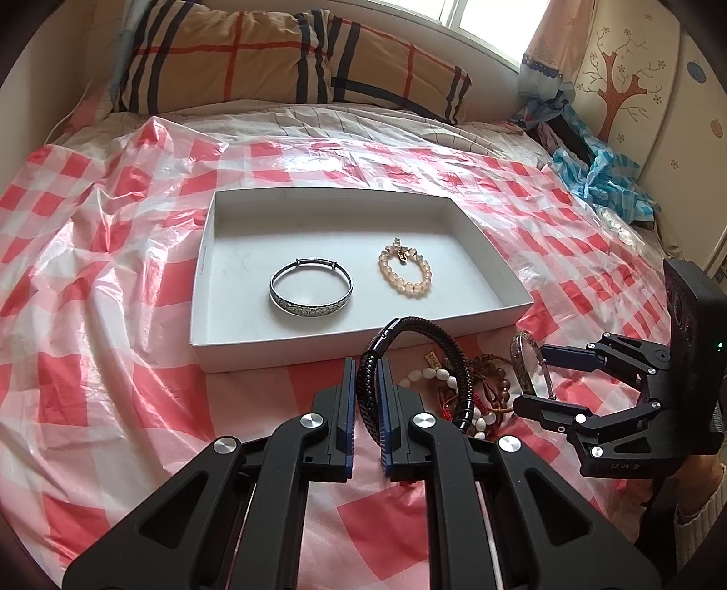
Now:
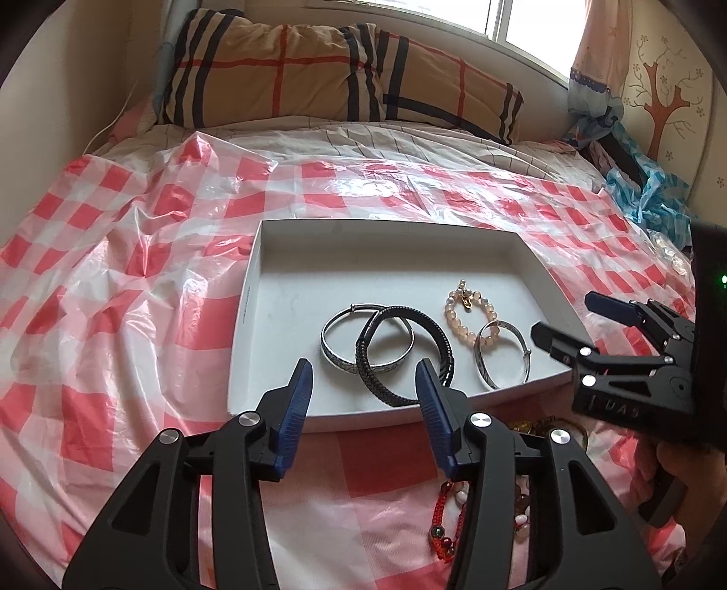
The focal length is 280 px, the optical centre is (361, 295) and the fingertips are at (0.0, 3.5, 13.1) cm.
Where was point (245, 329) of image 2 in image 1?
[203, 281]
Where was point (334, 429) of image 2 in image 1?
[281, 363]
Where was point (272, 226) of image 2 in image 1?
[225, 196]
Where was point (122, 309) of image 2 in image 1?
[91, 277]
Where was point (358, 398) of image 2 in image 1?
[302, 334]
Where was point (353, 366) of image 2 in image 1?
[297, 307]
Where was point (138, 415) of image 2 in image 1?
[110, 369]
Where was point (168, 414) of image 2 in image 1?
[138, 364]
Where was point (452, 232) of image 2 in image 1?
[388, 197]
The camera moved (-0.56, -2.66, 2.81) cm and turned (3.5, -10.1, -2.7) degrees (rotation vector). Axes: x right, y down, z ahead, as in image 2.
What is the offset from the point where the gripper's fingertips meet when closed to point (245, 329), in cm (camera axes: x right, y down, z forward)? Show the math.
Same point in image 1: (203, 281)
Lens distortion: too large to triangulate
Depth by eye ~ 17.9 cm
Right of the camera ~ -8.0 cm
Down from the camera ~ 2.4 cm
Offset = (right, down, depth) - fingertips = (-8.0, 2.4, 17.9) - (0.0, 3.5, 13.1) = (-8.0, -1.1, 4.8) cm
Between the fingers? no
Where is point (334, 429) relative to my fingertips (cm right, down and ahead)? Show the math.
Same point in image 1: (281, 363)
Lens distortion: too large to triangulate
Depth by eye ~ 15.1 cm
Right of the camera ~ -1.6 cm
Down from the camera ~ 7.9 cm
Offset = (right, down, depth) - fingertips = (-1.6, 7.9, 15.1) - (0.0, 3.5, 13.1) = (-1.6, 4.4, 2.0) cm
Between the fingers? no
